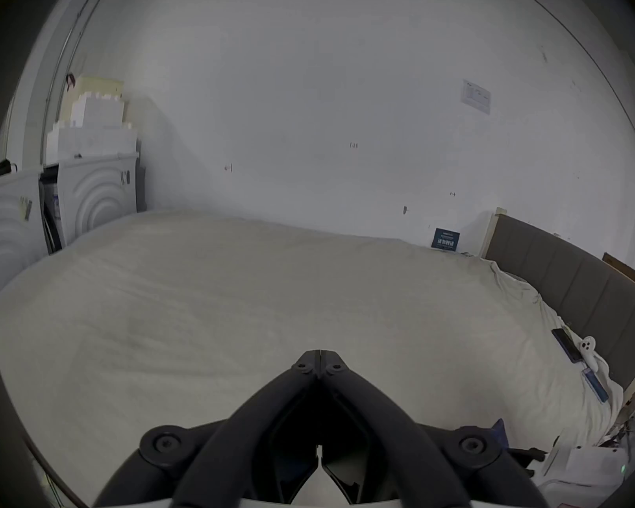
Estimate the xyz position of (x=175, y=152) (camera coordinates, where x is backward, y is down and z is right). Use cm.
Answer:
(-105.7, -59.8, -83.6)

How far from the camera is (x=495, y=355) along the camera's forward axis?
15.25 inches

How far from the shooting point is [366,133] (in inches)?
39.47

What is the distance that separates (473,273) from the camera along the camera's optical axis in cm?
83.7

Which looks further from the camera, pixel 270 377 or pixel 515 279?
pixel 515 279

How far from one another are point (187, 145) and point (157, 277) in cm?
94.3

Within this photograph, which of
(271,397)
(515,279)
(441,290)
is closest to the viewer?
(271,397)

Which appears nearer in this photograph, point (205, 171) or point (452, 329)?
point (452, 329)

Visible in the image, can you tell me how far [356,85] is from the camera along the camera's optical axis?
908 millimetres

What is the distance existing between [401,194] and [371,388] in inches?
46.23

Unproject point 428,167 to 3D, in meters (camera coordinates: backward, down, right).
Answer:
(-1.042, -0.465, 0.594)

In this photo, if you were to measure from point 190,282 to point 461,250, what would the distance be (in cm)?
139.5

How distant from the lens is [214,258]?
63.4 centimetres

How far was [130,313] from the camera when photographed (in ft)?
1.138

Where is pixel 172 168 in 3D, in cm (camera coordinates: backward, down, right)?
(-109.1, -51.1, -86.9)

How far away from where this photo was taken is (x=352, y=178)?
108.8 cm

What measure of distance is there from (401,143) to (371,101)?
0.875 feet

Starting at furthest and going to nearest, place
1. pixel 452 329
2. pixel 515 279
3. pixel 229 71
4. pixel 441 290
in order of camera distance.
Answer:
1. pixel 229 71
2. pixel 515 279
3. pixel 441 290
4. pixel 452 329

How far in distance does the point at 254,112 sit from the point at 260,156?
0.244 m

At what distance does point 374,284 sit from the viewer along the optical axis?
2.109ft

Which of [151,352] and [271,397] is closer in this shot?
[271,397]

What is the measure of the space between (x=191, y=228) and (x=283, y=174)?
21.04 inches

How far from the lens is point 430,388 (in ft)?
1.040
